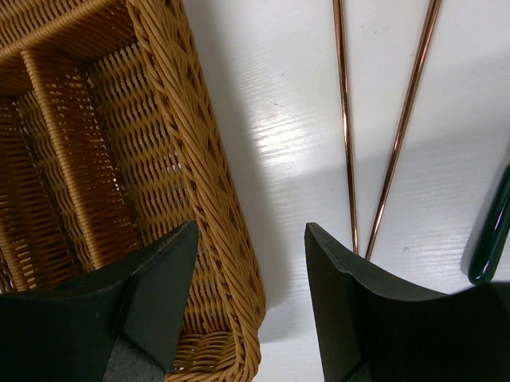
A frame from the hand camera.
If the woven divider near (121,142) is tapped gently on its right side as the camera sees it, so it shifts a bit, are the green handle near (491,240) and the woven divider near (121,142) closer together or further apart afterwards?
further apart

Which thirds line would the green handle near (491,240) have to cross the centre of the frame to reach: right or left?
left

If the gripper moved left, as seen from its wrist camera, would that carry it toward the woven divider near (121,142)?
yes

Cutting away the image from the bottom up, is the green handle near (491,240) gone before the woven divider near (121,142)?
yes

